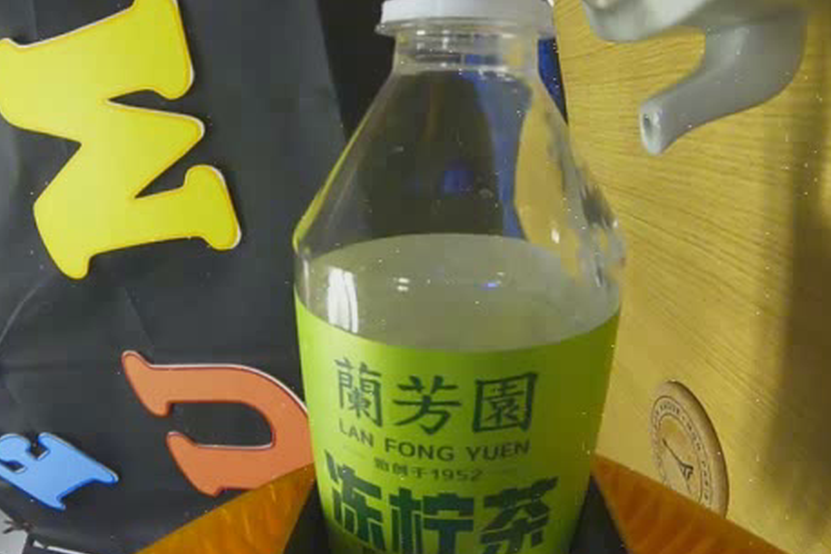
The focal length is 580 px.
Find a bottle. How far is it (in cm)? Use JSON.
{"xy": [456, 244], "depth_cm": 8.8}
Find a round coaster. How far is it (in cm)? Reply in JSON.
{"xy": [690, 435], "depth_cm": 26.9}
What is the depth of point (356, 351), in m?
0.090
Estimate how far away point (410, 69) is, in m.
0.099
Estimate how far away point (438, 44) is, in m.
0.097
